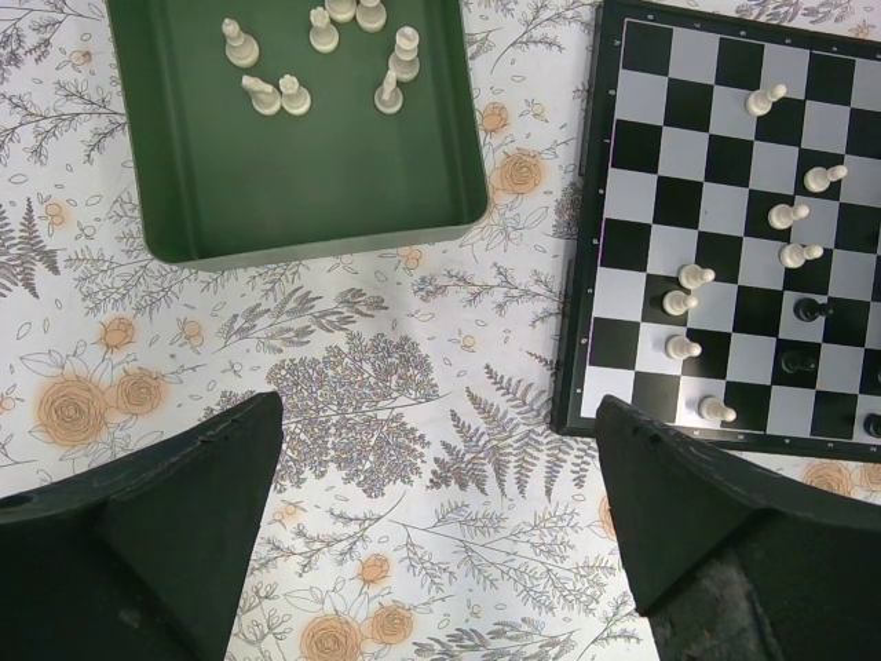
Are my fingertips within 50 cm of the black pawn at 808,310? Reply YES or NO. YES.
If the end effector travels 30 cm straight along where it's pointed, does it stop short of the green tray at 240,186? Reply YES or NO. NO.
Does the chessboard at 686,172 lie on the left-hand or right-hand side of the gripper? Right.
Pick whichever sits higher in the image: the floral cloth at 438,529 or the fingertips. The fingertips.
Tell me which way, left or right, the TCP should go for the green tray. Left.
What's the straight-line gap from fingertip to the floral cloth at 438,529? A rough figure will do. 23 cm.
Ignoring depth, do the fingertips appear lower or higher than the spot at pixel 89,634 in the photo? Higher.
